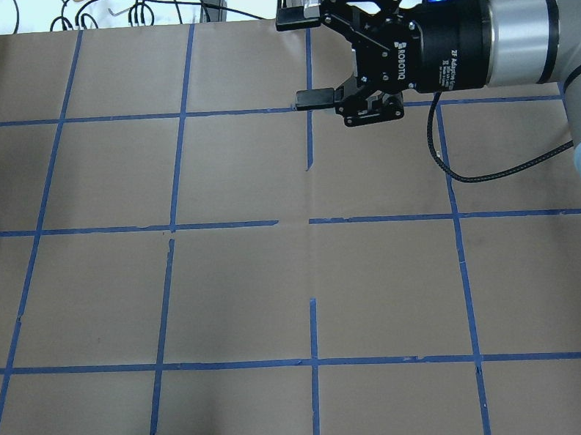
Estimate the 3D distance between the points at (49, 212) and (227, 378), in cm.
44.6
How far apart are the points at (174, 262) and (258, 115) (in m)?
0.329
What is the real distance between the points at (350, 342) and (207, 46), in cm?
67.0
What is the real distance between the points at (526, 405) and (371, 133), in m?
0.518
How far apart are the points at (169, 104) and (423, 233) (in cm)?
54.6
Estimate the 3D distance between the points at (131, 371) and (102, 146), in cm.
43.5
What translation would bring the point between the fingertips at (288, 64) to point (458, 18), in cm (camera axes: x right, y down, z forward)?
13.7, -1.7, -6.1
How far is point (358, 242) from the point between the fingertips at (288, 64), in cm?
44.2
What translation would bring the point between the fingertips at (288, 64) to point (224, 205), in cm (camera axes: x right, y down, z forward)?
-12.2, 10.9, 43.5
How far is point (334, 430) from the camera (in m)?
0.742
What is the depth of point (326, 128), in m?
0.957
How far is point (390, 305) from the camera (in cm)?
81.5
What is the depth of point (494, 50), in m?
0.411
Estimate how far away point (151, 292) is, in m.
0.845
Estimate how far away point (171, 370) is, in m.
0.793
